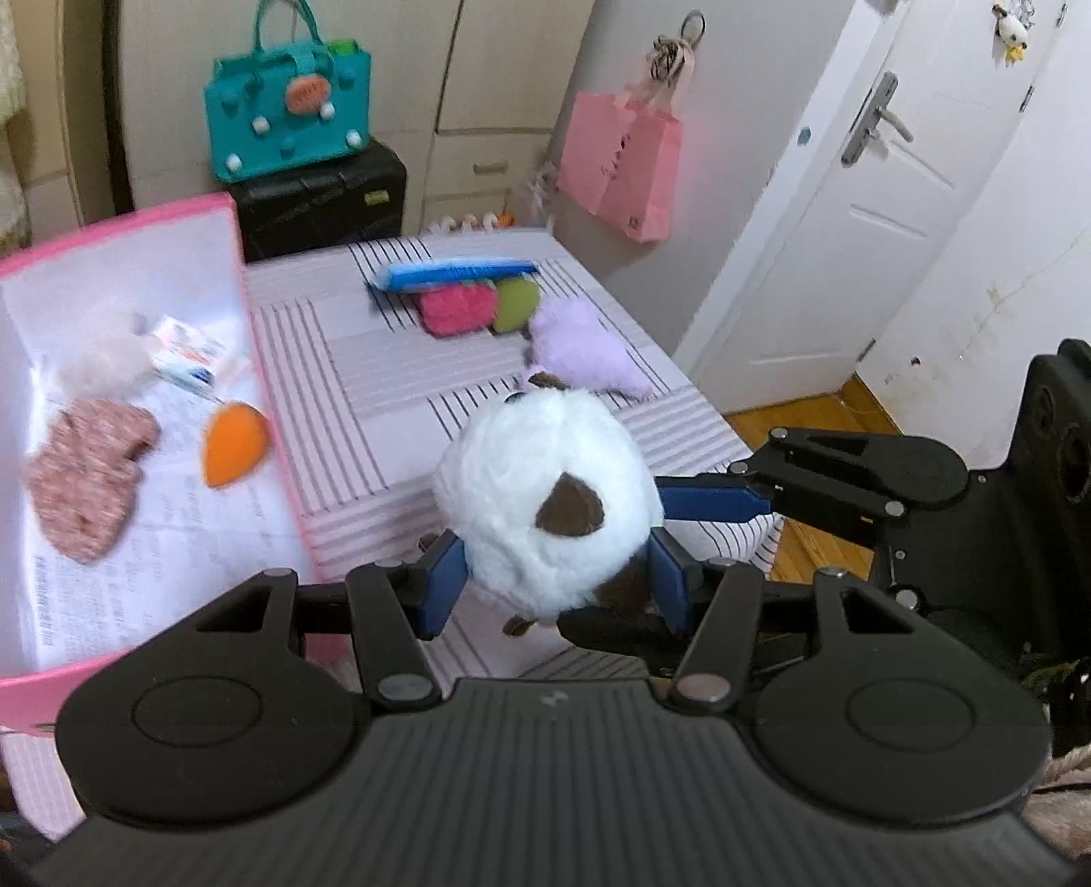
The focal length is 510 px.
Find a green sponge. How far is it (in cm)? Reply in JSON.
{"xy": [515, 304], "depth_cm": 40.9}
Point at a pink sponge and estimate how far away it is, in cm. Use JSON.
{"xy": [457, 311], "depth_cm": 38.6}
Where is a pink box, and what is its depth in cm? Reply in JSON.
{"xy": [123, 437], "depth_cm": 22.4}
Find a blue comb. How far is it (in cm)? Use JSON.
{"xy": [461, 273], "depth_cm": 37.9}
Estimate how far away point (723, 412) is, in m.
1.434
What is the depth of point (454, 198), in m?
1.231
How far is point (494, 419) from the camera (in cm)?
16.1
